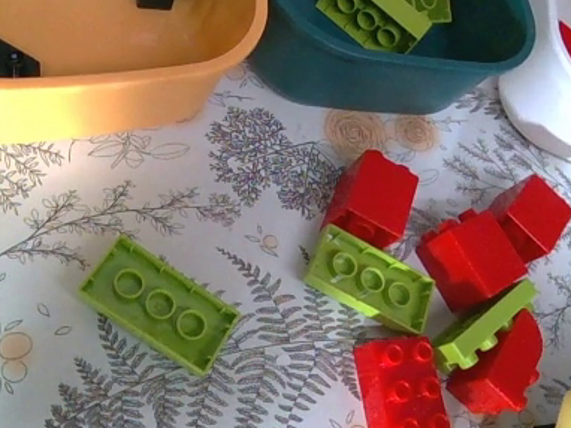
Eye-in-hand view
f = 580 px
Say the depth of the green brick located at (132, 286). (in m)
I'd say 0.25 meters.
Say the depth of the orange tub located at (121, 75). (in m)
I'd say 0.22 meters.
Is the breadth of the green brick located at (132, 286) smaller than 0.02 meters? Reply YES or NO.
NO.
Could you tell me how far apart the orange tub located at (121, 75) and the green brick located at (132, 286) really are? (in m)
It comes to 0.09 meters.
